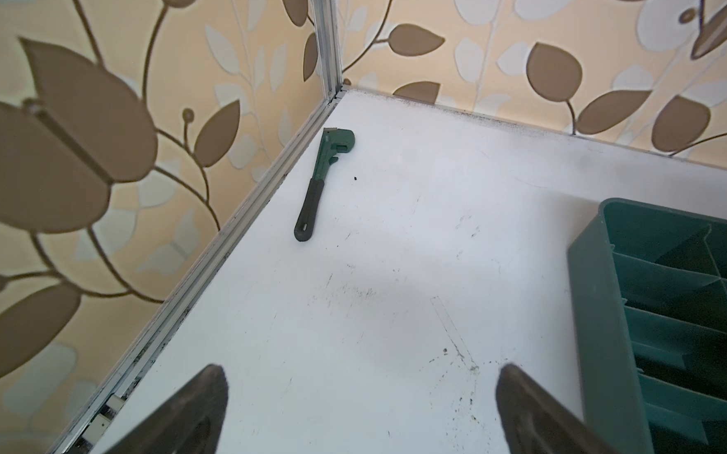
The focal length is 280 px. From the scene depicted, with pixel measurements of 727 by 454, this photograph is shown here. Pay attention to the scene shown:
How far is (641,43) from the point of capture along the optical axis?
0.411 meters

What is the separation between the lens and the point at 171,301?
397 millimetres

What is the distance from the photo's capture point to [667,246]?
1.121 feet

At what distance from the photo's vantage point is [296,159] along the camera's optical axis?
20.26 inches

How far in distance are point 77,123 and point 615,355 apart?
536 millimetres

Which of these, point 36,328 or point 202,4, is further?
point 202,4

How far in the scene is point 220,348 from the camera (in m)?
0.323

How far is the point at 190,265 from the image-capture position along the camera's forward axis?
42.3 centimetres

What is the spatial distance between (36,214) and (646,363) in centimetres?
62.6

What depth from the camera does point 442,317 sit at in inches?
13.29

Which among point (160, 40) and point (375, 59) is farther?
point (375, 59)

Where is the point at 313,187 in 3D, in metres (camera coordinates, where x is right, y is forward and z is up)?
(-0.079, 0.434, 0.058)

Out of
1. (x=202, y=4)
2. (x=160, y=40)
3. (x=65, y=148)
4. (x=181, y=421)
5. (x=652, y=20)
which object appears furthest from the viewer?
(x=652, y=20)

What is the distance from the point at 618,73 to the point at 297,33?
546 mm

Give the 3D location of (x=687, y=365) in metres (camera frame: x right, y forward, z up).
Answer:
(0.355, 0.304, -0.142)

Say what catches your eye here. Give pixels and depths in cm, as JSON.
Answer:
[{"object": "green wrench", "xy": [319, 178], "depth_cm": 44.7}]

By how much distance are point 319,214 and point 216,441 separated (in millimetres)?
346

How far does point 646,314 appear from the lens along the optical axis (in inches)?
11.47
